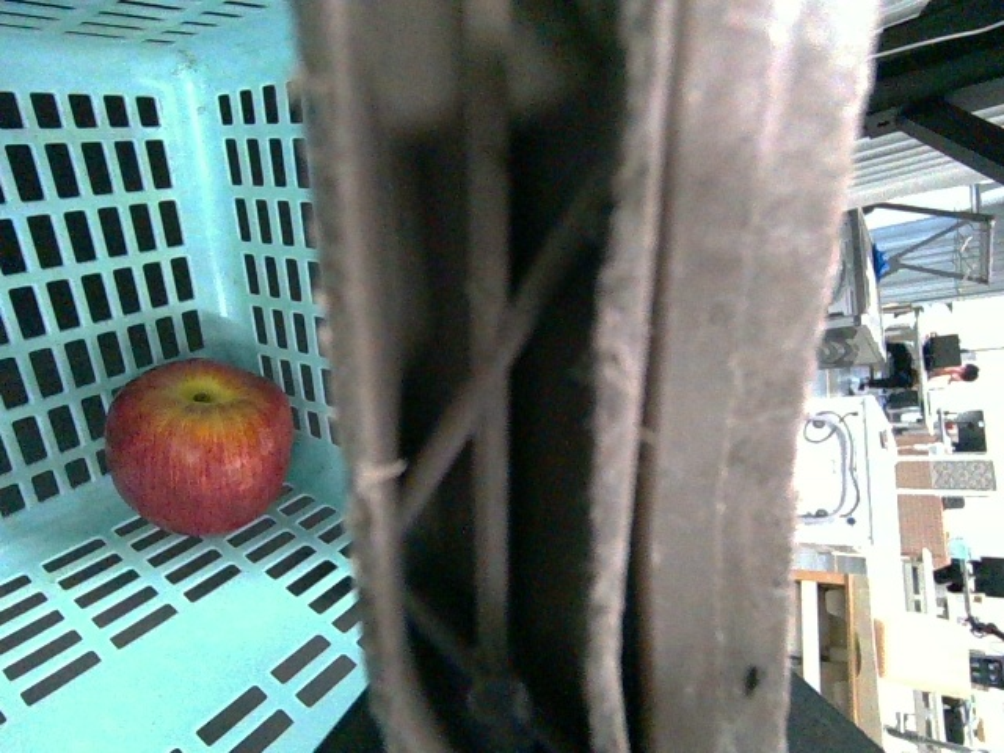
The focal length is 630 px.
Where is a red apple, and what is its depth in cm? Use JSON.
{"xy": [198, 444], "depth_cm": 25.5}
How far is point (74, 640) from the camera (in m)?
0.235
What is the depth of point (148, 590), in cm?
25.8
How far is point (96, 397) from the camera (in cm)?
27.7
